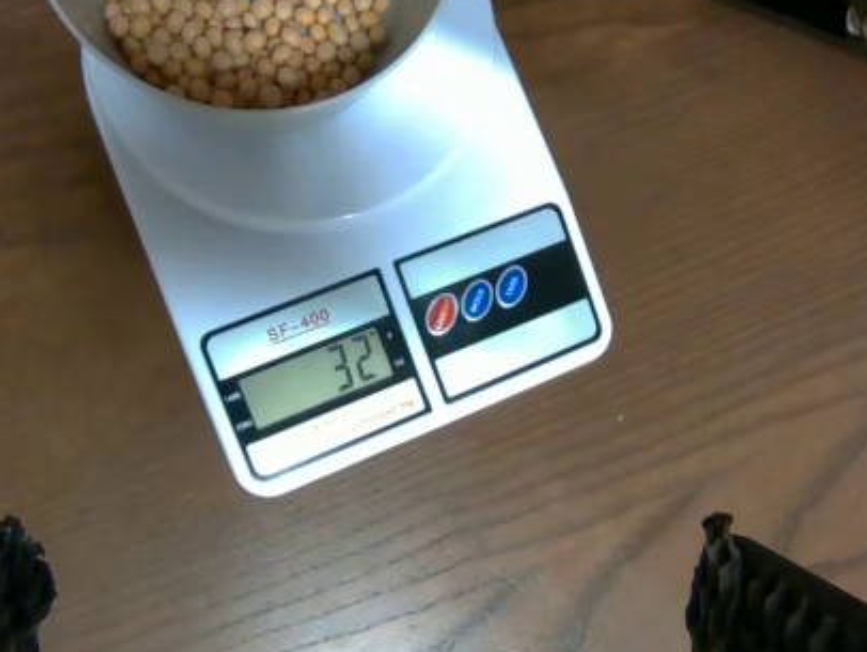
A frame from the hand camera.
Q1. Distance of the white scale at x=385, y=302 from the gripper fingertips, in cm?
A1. About 16.0 cm.

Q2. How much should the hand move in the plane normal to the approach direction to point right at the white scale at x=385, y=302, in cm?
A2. Right: 0.4 cm, down: 2.9 cm.

